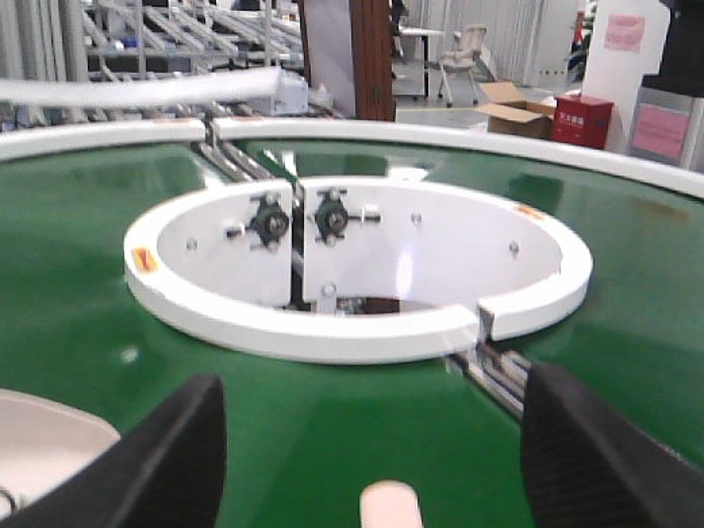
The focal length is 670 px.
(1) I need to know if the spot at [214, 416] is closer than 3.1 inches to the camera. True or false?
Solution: False
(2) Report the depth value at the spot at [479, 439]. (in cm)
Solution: Around 59.9 centimeters
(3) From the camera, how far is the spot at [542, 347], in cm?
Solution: Around 76.1 centimeters
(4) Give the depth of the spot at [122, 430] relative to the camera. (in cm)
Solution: Around 58.4 centimeters
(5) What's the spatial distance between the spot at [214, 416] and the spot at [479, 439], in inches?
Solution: Around 20.6 inches
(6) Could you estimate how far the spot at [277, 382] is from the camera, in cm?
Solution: Around 66.0 centimeters
